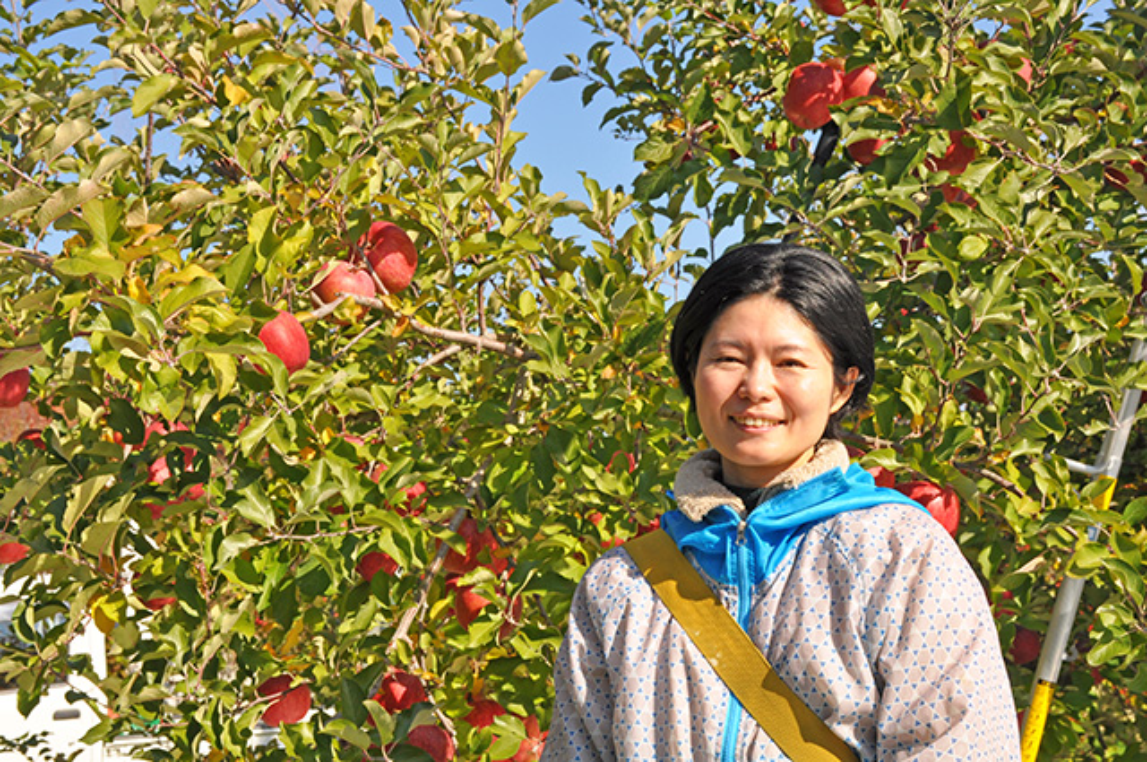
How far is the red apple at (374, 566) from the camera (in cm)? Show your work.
Edges: (355, 566), (398, 566)
True span: about 8.7 cm
Apparent span = 398 - 355 = 43 px
Focal length: about 1110 px
Depth = focal length * true span / apparent span = 1110 * 8.7 / 43 = 224.6 cm
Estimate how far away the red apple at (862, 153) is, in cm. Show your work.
Edges: (846, 147), (880, 147)
True span: about 8.4 cm
Apparent span = 880 - 846 = 34 px
Depth = focal length * true span / apparent span = 1110 * 8.4 / 34 = 274.2 cm
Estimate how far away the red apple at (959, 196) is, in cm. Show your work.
Edges: (942, 193), (975, 199)
True span: about 8.0 cm
Apparent span = sqrt((975 - 942)^2 + (199 - 193)^2) = 34 px
Depth = focal length * true span / apparent span = 1110 * 8.0 / 34 = 261.2 cm
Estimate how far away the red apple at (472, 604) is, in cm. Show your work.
Edges: (487, 599), (461, 627)
True span: about 8.2 cm
Apparent span = sqrt((487 - 461)^2 + (627 - 599)^2) = 38 px
Depth = focal length * true span / apparent span = 1110 * 8.2 / 38 = 239.5 cm
